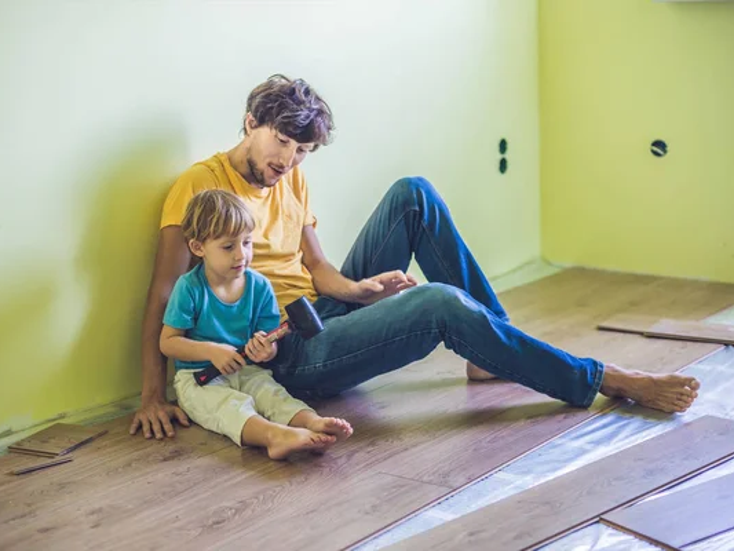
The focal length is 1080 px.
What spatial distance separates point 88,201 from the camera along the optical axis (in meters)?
2.99

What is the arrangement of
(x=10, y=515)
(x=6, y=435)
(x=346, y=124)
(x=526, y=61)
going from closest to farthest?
(x=10, y=515), (x=6, y=435), (x=346, y=124), (x=526, y=61)

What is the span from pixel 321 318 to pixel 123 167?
2.34 ft

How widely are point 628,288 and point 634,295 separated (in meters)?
0.11

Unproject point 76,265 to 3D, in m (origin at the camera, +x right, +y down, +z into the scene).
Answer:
(-0.81, -0.03, 2.99)

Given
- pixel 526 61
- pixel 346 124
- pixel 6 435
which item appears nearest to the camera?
pixel 6 435

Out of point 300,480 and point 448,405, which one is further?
point 448,405

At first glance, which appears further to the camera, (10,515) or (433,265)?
(433,265)

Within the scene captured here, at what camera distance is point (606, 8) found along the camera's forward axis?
432cm

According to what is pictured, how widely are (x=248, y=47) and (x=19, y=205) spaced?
917 mm

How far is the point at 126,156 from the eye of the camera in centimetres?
306

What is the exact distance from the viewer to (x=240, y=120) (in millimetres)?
3365

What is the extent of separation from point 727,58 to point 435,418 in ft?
6.55

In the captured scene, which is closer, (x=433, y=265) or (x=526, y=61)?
(x=433, y=265)

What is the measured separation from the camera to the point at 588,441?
2713 mm

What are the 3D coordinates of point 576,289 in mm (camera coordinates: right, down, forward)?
(820, 57, 4238)

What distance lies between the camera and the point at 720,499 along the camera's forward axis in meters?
2.33

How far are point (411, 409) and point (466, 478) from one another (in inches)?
20.7

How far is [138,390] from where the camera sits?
3.23 m

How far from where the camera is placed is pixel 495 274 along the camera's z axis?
4471mm

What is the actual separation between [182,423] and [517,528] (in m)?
1.08

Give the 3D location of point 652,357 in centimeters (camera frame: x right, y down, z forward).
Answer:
(88, 25, 335)

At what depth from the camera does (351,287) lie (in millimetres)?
3162
